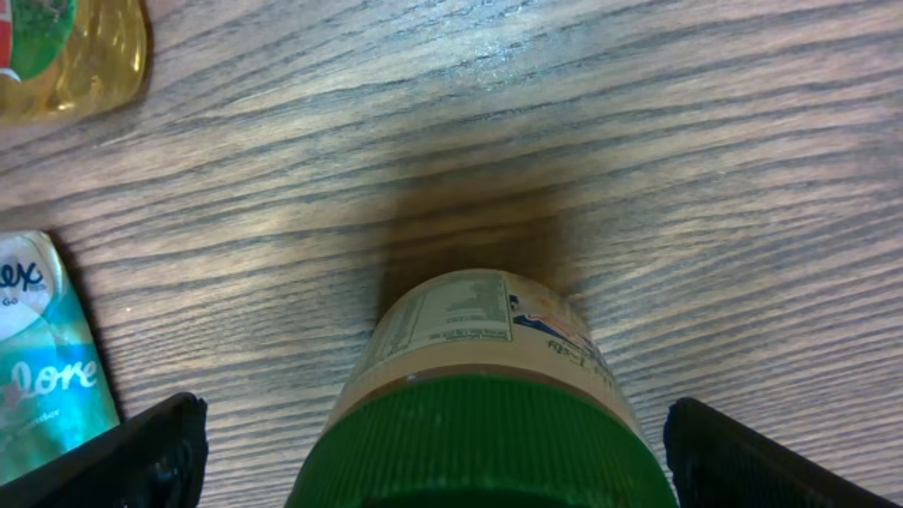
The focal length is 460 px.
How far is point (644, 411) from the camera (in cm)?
13.9
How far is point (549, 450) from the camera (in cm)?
6.2
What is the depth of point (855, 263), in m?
0.124
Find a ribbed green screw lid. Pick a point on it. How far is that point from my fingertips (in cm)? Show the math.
Where the fingertips would meet: at (446, 420), depth ≈ 9.5 cm
Ribbed green screw lid: at (474, 439), depth ≈ 6.2 cm
Ahead = object depth - fingertip depth = 6.2 - 9.5 = -3.3 cm
Right of the fingertips ≈ 0.4 cm
Down from the fingertips ≈ -0.9 cm
Total distance = sqrt(ahead^2 + right^2 + down^2) = sqrt((-3.3)^2 + 0.4^2 + (-0.9)^2) = 3.4 cm
